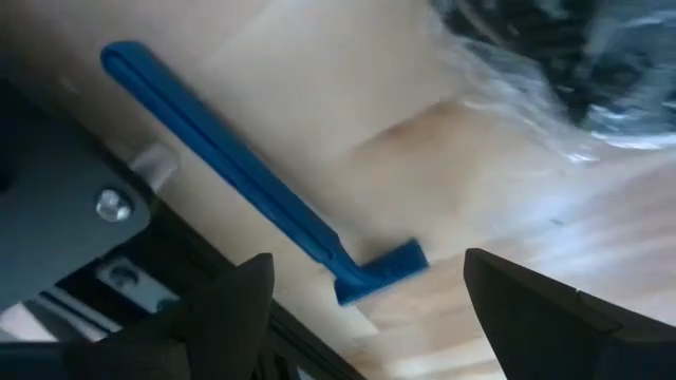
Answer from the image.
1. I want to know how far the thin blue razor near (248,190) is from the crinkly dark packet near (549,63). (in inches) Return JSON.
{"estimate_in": 3.5}
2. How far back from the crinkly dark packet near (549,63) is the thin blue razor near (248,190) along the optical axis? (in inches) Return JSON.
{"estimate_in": 1.1}
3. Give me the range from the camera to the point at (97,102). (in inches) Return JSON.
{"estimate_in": 4.2}
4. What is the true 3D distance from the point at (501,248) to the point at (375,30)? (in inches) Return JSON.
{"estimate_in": 3.7}
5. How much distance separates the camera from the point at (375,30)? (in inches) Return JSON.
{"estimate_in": 3.4}
